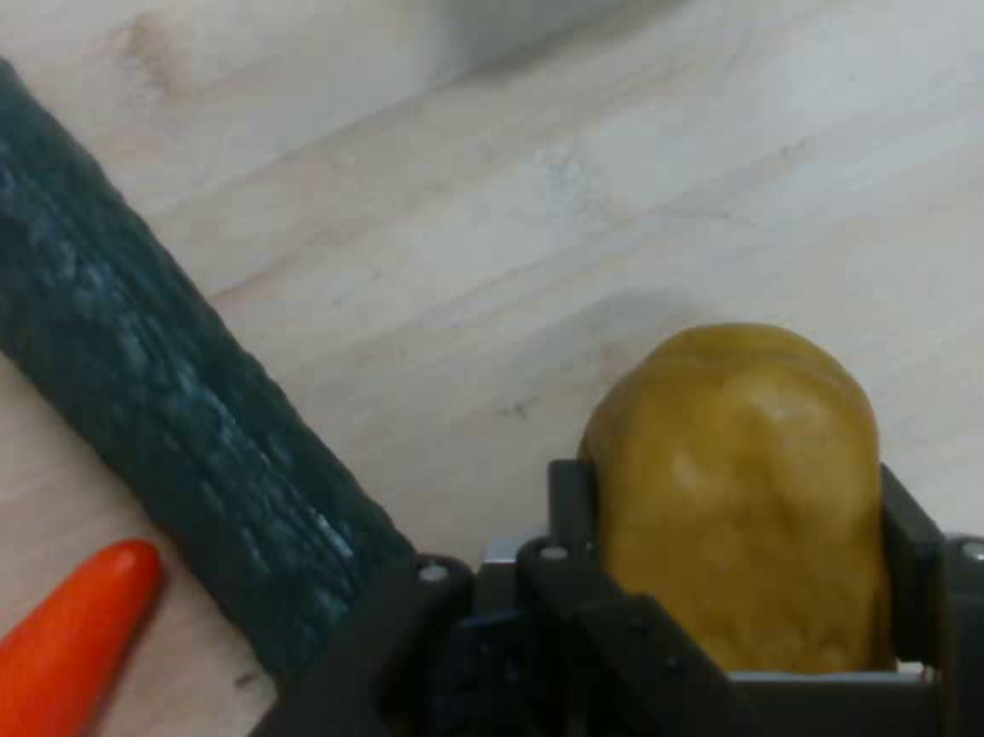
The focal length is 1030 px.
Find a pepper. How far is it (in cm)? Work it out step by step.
Pixel: (734, 451)
Edges: (598, 512), (879, 490)
Span in the image = √((879 − 598)² + (512 − 490)²) = 282 px
Actual span ≈ 4.1 cm
Distance from the camera = focal length × actual span ÷ span in the image = 1030 × 4.1 ÷ 282 = 15.0 cm
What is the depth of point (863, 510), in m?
0.15
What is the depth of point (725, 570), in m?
0.15
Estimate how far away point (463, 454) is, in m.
0.23
